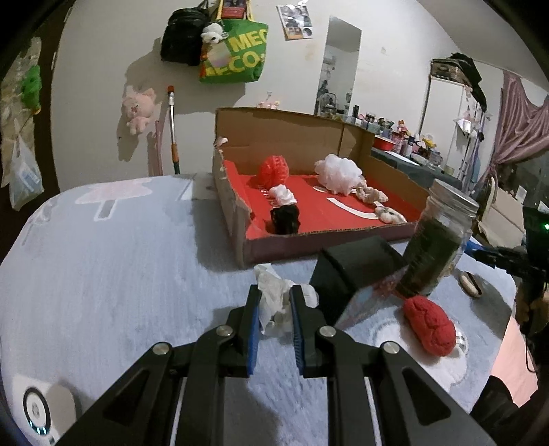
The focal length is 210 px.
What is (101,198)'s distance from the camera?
265mm

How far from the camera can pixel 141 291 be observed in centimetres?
15.6

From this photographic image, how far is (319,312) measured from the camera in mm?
94

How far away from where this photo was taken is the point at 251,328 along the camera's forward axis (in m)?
0.082

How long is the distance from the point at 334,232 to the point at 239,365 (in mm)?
165

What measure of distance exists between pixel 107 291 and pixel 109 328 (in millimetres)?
42

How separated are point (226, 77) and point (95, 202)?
90.9cm

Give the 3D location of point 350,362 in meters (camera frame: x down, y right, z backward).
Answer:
(0.043, 0.026, -0.060)

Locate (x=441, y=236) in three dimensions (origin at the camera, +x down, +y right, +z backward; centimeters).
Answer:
(-0.1, 15.6, -15.2)

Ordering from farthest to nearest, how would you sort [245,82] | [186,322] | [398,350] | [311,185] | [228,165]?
[245,82] > [311,185] > [228,165] > [186,322] > [398,350]

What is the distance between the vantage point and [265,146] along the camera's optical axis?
1.279ft

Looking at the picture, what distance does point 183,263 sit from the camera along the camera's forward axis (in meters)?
0.194

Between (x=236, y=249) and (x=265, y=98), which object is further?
(x=265, y=98)

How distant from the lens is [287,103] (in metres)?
1.120

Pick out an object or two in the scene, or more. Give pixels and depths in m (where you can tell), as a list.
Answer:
- small white wad (283, 196): 0.305 m
- red floor (319, 209): 0.323 m
- red mesh ball (273, 168)
- black box (357, 271): 0.127 m
- crumpled white tissue (276, 302): 0.117 m
- white bath pouf (338, 174): 0.373 m

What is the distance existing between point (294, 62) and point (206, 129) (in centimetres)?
69.4

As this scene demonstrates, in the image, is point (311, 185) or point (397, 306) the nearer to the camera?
point (397, 306)

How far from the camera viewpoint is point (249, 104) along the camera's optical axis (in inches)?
41.44
